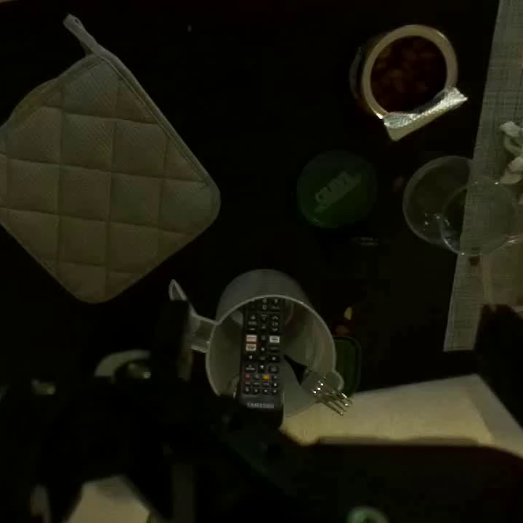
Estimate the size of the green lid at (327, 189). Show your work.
Real span ≈ 8.8 cm
Opposite edges: (296, 189), (377, 189)
Apparent span = 377 − 296 = 81 px
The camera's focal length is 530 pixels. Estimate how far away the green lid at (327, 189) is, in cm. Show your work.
Distance from the camera = focal length × real span / apparent span = 530 × 8.8 / 81 = 57.6 cm
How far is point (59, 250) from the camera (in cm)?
58.5
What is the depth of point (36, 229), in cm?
57.5
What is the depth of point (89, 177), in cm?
55.6
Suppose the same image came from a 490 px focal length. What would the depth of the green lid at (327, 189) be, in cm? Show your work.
Distance from the camera = focal length × real span / apparent span = 490 × 8.8 / 81 = 53.2 cm
